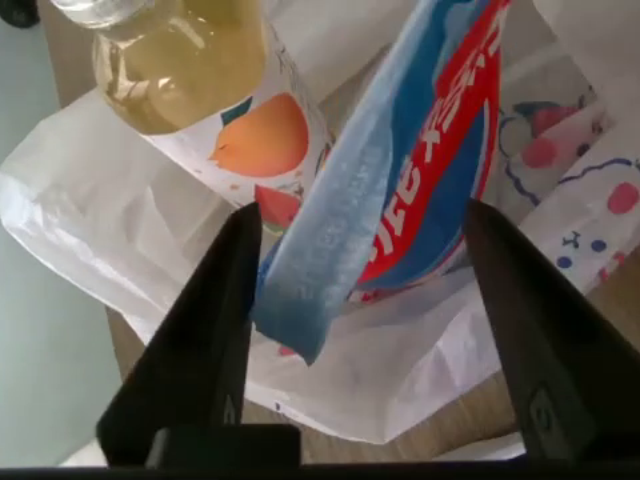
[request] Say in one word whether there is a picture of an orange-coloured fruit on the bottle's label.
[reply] Yes
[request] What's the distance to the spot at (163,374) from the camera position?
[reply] 0.073 m
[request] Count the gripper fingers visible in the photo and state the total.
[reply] Two fingers
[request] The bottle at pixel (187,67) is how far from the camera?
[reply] 0.139 m
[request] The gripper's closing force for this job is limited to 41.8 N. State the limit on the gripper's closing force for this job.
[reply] The gripper's closing force is limited to 41.8 N.
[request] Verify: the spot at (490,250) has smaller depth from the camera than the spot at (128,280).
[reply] Yep
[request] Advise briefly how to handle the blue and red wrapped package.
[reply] Grip it gently, avoiding crushing it
